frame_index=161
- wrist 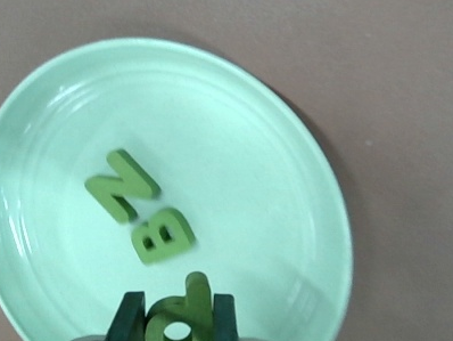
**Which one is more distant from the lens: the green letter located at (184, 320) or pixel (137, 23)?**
Pixel (137, 23) is deeper.

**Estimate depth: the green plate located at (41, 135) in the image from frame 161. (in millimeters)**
That's 233 mm.

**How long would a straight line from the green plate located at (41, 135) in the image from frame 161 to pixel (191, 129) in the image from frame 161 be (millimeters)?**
About 84 mm.

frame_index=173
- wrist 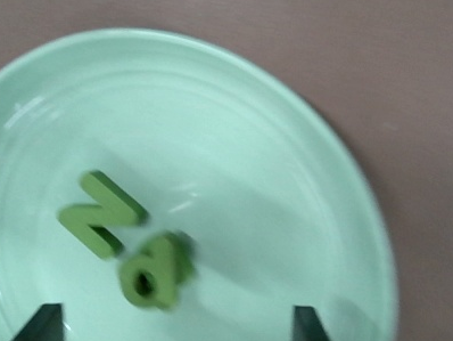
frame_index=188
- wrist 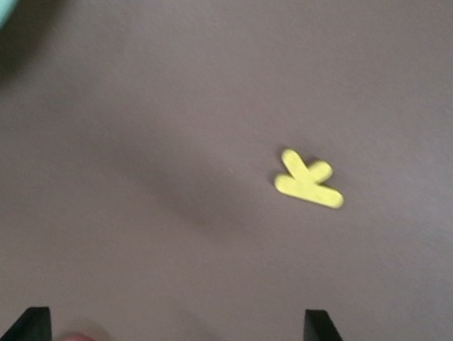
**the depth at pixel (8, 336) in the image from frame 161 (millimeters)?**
Roughly 290 mm from the viewpoint.

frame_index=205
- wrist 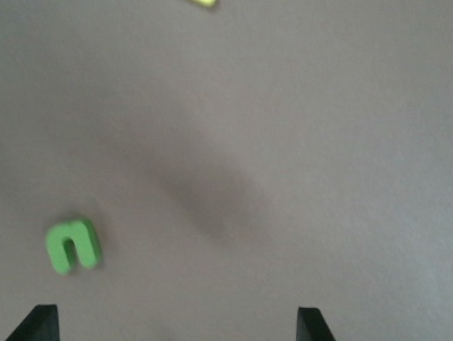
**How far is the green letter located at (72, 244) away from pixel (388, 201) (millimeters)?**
roughly 159 mm

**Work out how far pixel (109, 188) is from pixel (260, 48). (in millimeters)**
The distance is about 100 mm.

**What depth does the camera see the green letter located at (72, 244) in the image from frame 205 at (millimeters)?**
222 mm or so.

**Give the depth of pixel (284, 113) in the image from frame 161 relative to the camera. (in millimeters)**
Close to 186 mm.

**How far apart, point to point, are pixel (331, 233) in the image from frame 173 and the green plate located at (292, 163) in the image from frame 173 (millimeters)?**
Roughly 31 mm.

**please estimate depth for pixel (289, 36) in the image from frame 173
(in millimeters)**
172 mm, roughly.

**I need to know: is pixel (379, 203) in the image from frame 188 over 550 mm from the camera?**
no

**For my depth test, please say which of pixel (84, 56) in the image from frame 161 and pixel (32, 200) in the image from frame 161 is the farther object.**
Pixel (32, 200) in the image from frame 161 is the more distant one.

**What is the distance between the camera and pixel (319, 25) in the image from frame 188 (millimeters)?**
Estimated at 220 mm.

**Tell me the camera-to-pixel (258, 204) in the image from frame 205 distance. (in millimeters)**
Approximately 219 mm.

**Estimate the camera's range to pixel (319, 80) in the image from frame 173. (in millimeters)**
173 mm.

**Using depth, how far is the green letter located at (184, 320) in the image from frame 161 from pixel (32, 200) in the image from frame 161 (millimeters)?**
Straight line: 141 mm.

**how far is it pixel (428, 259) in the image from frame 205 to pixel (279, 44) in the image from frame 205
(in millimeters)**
About 128 mm.

